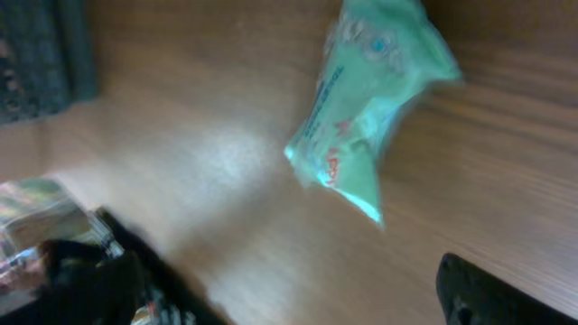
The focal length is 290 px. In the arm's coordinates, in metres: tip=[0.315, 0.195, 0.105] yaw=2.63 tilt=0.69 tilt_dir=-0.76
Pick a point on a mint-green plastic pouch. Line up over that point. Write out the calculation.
Mint-green plastic pouch: pixel (390, 57)
Going straight down, the gripper lands at: (404, 179)
Error right in the image ≈ 0.002 m
Error up in the image ≈ 0.069 m
Image right, in the arm's axes = (cos(yaw), sin(yaw)) = (cos(2.63), sin(2.63)) = (-0.872, 0.490)
Image up, in the arm's axes = (-sin(yaw), cos(yaw)) = (-0.490, -0.872)
Move = error right × image right + error up × image up = 0.002 × (-0.872, 0.490) + 0.069 × (-0.490, -0.872) = (-0.036, -0.059) m
Goal = tip + move = (0.315, 0.195) + (-0.036, -0.059) = (0.279, 0.136) m
Length of the move = √((-0.036)² + (-0.059)²) = 0.069 m
Lined up before the move (within 0.02 m)? 0.069 ≥ 0.02, so no
